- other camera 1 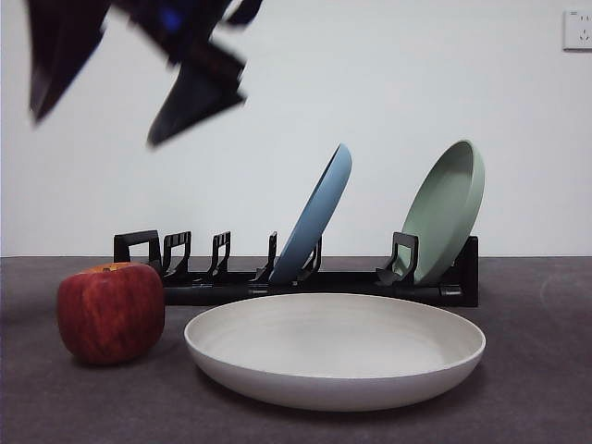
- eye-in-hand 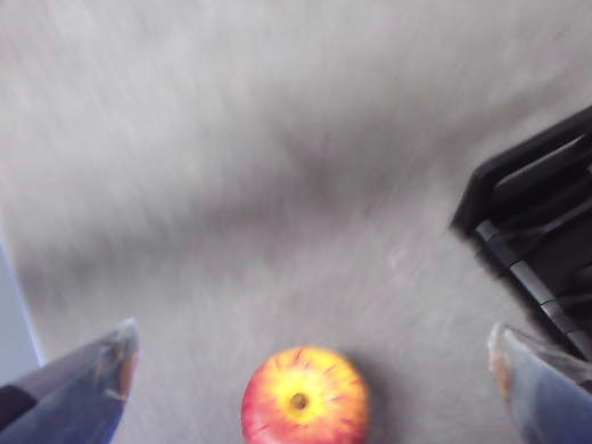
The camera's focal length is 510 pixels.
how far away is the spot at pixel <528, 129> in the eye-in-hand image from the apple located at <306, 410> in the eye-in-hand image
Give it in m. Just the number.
0.295
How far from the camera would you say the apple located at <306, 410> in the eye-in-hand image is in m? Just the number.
0.262
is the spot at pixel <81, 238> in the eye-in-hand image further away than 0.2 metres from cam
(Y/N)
Y
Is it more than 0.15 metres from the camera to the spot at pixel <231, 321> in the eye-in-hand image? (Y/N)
Y
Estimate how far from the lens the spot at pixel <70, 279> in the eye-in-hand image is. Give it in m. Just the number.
0.384
